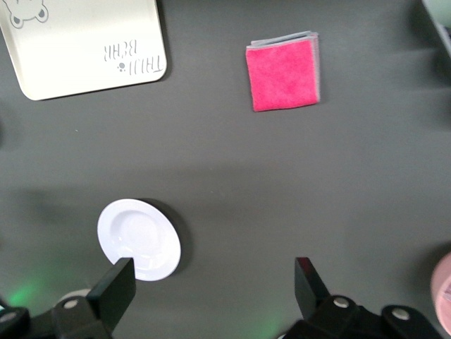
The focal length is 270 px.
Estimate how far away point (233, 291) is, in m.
0.66
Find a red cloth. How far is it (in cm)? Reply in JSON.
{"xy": [284, 68], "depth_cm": 48.8}
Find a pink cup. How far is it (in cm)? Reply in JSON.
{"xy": [440, 282], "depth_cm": 45.7}
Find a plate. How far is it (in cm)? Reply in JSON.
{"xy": [134, 229], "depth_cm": 67.0}
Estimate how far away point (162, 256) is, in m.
0.66
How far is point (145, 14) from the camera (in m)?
0.53
